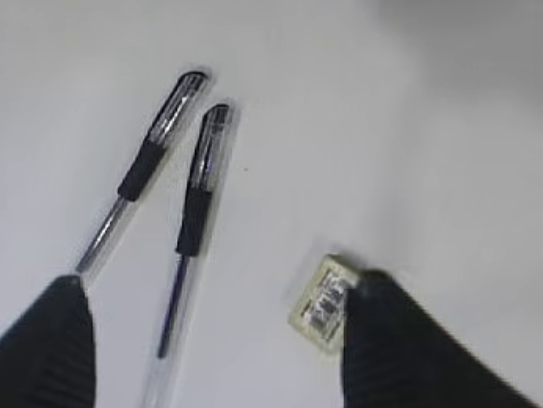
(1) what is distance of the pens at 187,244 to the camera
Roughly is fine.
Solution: About 34 cm.
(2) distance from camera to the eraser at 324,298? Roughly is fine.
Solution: About 31 cm.
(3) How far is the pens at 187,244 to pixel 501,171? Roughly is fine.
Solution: About 13 cm.
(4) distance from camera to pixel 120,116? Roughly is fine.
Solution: About 38 cm.
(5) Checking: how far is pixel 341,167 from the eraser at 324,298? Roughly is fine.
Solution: About 5 cm.
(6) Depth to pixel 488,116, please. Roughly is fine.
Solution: About 30 cm.
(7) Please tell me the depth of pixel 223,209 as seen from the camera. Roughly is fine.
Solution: About 35 cm.
